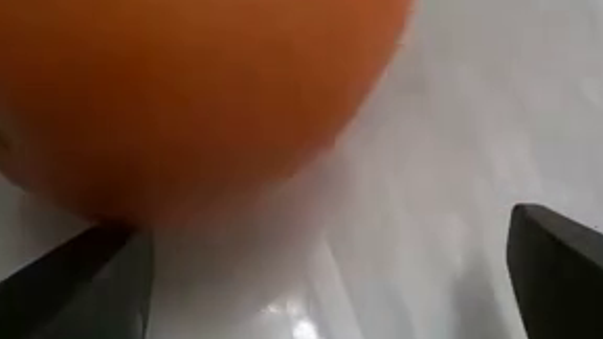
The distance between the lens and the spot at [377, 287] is 12.6 centimeters.
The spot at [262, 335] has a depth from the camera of 11.9 centimeters.
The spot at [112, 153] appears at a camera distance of 8.2 centimeters.
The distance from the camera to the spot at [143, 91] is 7.8 centimeters.
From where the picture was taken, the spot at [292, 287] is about 12.4 centimeters away.
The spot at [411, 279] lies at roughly 12.7 centimeters from the camera.
